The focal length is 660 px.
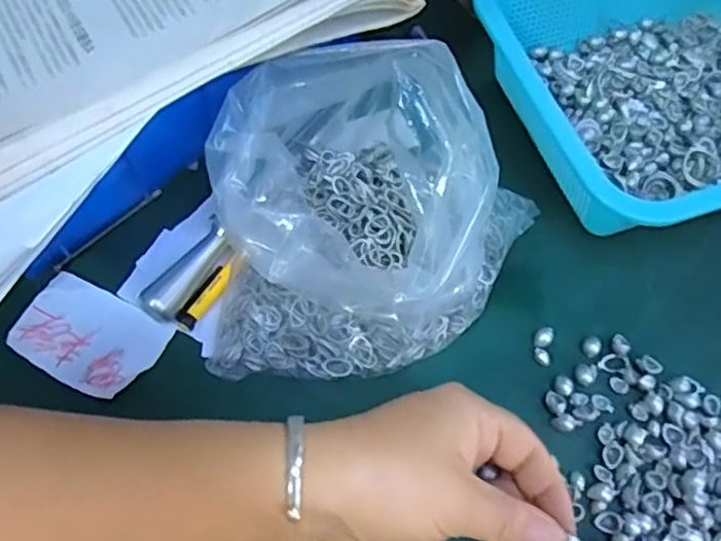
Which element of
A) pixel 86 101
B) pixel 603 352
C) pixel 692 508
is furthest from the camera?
pixel 603 352

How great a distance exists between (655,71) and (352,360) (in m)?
0.29

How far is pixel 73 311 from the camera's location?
1.183 feet

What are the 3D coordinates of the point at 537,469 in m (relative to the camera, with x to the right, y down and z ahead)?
(0.076, 0.085, 0.282)

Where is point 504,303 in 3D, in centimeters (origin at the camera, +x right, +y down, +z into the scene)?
(8.2, 1.9, 37.3)

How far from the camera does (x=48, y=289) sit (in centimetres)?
36.5

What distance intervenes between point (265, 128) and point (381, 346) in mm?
134

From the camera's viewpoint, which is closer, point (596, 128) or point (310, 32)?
point (310, 32)

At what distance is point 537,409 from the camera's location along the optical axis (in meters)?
0.35

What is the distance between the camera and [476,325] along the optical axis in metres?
0.37

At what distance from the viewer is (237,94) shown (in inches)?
13.33

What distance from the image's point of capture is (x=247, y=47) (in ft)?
1.02

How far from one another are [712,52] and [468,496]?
14.49 inches

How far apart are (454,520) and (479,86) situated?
0.951 ft

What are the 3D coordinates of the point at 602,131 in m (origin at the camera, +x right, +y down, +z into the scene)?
(0.153, -0.088, 0.418)

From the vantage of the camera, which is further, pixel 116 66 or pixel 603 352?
pixel 603 352

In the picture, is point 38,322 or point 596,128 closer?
point 38,322

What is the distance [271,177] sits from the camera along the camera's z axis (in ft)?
1.19

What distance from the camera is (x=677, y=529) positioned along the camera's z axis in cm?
32.2

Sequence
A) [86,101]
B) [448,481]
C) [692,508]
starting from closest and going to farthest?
[448,481] → [86,101] → [692,508]

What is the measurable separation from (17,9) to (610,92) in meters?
0.35

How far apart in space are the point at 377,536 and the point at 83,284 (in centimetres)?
21.6

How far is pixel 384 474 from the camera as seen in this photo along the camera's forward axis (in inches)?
9.99
